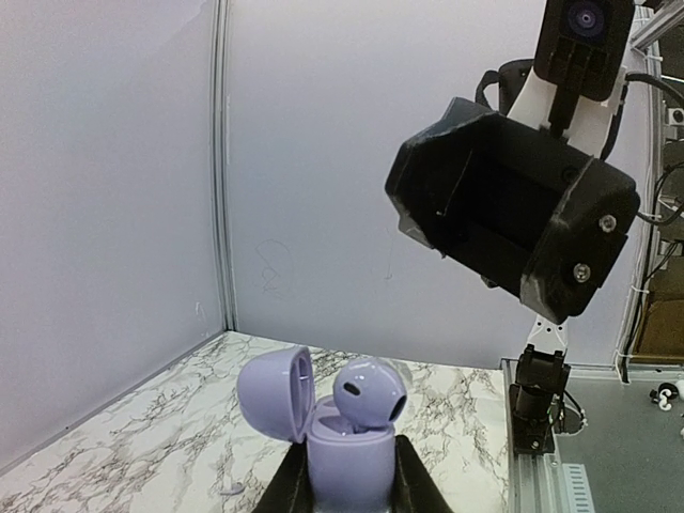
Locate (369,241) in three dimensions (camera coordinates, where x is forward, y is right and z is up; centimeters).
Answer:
(80.7, 4.6, 5.1)

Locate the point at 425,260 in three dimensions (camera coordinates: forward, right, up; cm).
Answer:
(77.2, 16.8, 0.7)

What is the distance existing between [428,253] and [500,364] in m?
0.314

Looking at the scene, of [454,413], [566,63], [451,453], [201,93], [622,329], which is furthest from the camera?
[201,93]

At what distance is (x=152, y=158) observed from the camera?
2.253ft

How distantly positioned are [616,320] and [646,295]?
0.295 ft

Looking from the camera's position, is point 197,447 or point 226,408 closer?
point 197,447

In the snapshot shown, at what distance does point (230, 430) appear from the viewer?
1.772 ft

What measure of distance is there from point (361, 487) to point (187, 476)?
0.499 meters

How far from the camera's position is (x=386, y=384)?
7.8 centimetres

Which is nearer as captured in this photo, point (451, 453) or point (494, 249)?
point (494, 249)

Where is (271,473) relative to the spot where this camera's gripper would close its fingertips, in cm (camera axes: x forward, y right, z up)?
(35.6, -11.1, -24.8)

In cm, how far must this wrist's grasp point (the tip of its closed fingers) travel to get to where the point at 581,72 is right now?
15.9

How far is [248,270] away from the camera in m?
0.941

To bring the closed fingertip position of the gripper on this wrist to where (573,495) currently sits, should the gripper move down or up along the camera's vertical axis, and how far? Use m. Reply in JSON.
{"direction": "down", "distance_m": 0.269}

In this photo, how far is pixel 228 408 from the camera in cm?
60.0

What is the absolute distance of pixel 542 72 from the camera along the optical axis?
4.76 inches

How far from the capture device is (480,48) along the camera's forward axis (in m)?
0.620

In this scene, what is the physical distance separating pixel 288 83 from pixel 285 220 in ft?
1.100

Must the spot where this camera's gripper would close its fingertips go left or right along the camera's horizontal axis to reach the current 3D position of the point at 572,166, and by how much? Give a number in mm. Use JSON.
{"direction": "right", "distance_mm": 88}

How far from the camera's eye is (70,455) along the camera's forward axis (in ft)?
1.346

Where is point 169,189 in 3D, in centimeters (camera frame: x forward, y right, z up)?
(74.7, -41.1, 16.9)

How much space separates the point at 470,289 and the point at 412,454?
2.359 feet

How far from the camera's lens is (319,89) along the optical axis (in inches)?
29.88

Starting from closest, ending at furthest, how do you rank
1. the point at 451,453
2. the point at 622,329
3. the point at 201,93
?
the point at 451,453 < the point at 622,329 < the point at 201,93

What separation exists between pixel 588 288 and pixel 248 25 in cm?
97.6

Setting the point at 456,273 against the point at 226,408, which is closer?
the point at 226,408
